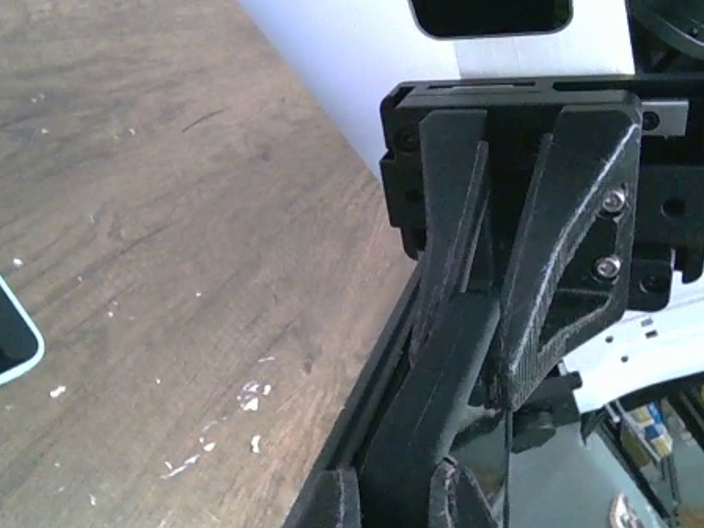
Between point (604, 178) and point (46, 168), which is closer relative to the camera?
point (604, 178)

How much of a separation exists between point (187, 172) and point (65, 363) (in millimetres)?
199

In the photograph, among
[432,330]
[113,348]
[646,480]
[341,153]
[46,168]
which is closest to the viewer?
[432,330]

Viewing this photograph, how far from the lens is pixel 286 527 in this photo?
1.300ft

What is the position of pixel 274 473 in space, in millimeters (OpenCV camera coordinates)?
(-52, 140, 411)

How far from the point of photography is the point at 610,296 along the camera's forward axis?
0.550 ft

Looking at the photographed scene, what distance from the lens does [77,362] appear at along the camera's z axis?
35.1 cm

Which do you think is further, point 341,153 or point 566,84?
point 341,153

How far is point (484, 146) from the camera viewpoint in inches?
6.28

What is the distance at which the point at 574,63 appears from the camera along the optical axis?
0.575 ft

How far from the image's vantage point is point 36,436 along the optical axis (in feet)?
1.03

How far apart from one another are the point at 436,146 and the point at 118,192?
0.33 meters

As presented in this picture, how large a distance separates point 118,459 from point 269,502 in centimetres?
10.5

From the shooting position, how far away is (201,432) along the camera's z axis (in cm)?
38.6

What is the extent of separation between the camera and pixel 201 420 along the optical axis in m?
0.39

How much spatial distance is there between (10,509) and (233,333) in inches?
7.26

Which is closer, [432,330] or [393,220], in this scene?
[432,330]

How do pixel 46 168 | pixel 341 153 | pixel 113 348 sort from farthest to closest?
1. pixel 341 153
2. pixel 46 168
3. pixel 113 348

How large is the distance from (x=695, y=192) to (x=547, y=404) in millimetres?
315

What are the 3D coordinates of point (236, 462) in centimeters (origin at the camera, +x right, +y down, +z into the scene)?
(-7.3, 12.7, 39.3)

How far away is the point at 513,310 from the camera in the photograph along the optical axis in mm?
129

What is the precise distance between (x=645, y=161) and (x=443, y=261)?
7.2 centimetres

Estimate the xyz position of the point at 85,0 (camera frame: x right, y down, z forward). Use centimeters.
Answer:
(-21.3, -21.1, 50.9)
